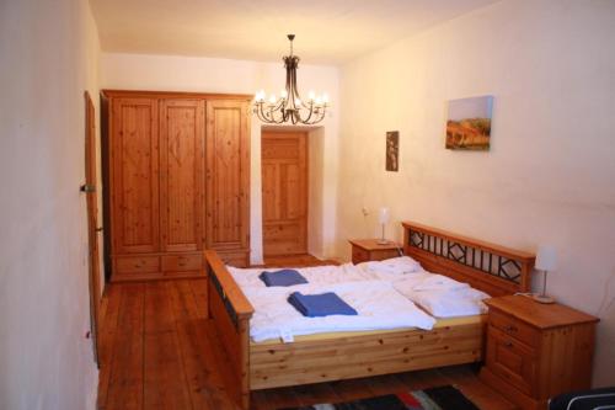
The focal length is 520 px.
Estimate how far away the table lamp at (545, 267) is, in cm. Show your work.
Edges: (546, 245), (544, 302)
Actual span ≈ 37.4 cm
Apparent span = √((546 − 544)² + (302 − 245)²) = 57 px
Depth = focal length × actual span / apparent span = 520 × 37.4 / 57 = 341.2 cm
